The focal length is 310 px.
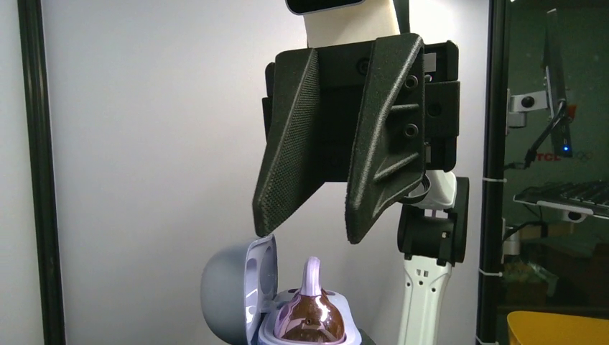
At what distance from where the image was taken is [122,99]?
0.71m

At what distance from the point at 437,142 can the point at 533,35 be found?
9.138ft

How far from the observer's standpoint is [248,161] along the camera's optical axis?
70.9cm

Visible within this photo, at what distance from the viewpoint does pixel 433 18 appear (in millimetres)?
661

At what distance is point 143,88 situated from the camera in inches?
27.80

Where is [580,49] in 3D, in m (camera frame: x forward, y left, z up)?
(2.232, -1.975, 0.908)

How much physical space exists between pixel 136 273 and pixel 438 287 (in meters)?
0.67

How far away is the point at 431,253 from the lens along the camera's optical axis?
438mm

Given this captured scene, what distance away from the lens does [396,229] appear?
0.71 meters

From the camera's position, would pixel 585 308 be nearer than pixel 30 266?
No

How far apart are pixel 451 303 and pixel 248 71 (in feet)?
2.30

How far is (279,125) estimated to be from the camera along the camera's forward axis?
123 mm

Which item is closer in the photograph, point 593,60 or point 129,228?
point 129,228

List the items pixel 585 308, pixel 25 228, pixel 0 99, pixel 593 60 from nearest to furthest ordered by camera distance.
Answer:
pixel 0 99 < pixel 25 228 < pixel 593 60 < pixel 585 308

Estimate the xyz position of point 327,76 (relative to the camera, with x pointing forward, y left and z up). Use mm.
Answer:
(156, -10, 49)

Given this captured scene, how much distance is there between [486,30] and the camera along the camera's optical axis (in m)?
0.66

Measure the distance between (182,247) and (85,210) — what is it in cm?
24.9

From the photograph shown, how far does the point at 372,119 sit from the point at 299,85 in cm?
4.0

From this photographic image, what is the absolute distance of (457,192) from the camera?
454 millimetres

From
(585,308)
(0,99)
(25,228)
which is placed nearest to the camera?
(0,99)

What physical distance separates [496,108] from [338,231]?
0.43 meters

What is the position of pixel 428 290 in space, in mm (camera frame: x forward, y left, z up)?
(424, -165, -157)
